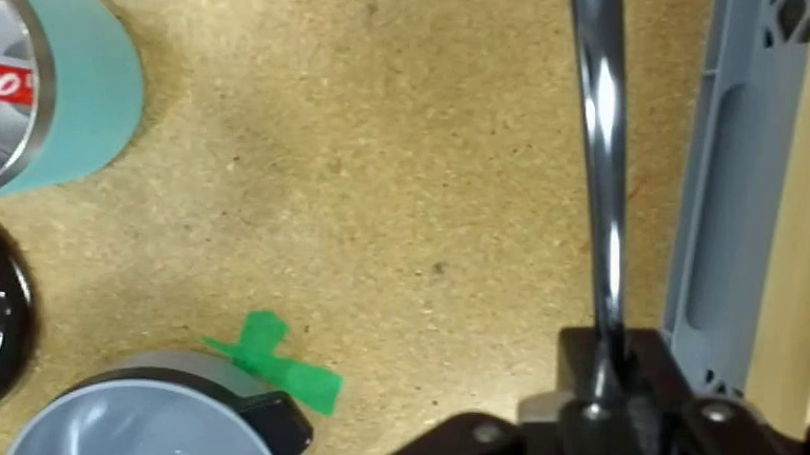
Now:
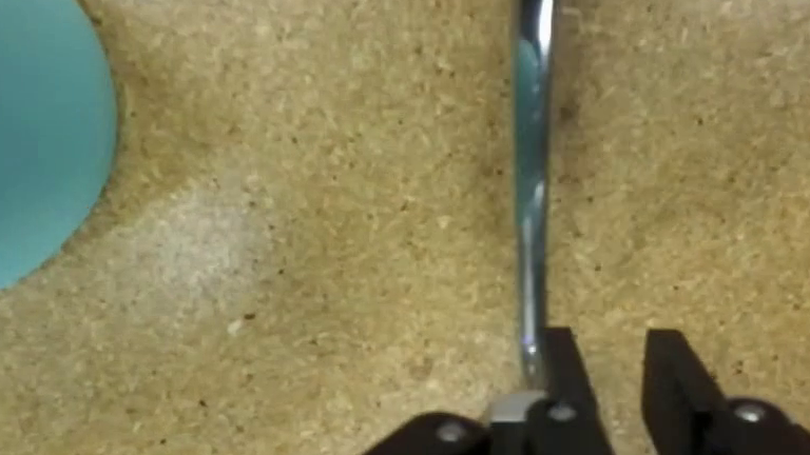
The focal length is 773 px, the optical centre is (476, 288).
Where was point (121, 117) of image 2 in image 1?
[143, 65]
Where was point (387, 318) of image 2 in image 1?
[309, 142]
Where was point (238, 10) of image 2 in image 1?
out of view
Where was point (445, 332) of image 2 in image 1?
[342, 142]
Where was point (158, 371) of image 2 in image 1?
[195, 200]
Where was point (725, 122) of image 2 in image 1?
out of view
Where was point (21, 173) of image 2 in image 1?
[111, 89]
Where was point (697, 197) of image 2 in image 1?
[455, 36]
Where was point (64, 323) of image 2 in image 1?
[140, 185]
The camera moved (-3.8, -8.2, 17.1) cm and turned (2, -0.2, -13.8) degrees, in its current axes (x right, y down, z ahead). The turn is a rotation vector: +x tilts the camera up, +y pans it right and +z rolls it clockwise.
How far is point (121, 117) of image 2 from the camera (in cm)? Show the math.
Same point in image 1: (143, 65)
Lens distortion: small
With the camera's turn undone = (143, 65) rotated by (-2, 0.2, 13.8) degrees = (209, 23)
Shift in y = 23 - 117 = -94 px
Pixels from centre = 23 - 288 = -265 px
Depth = (focal length × move down - pixels from centre × move ahead) / shift = (773 × (-8.2) - (-265) × 17.1) / (-94) = (-6338.6 - (-4531.5)) / (-94) = -1807.1 / (-94) = 19.2 cm
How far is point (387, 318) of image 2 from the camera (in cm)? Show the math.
Same point in image 1: (309, 142)
Lens distortion: small
With the camera's turn undone = (309, 142) rotated by (-2, 0.2, 13.8) degrees = (349, 135)
Shift in y = 135 - 318 = -183 px
Pixels from centre = 135 - 288 = -153 px
Depth = (focal length × move down - pixels from centre × move ahead) / shift = (773 × (-8.2) - (-153) × 17.1) / (-183) = (-6338.6 - (-2616.3)) / (-183) = -3722.3 / (-183) = 20.3 cm
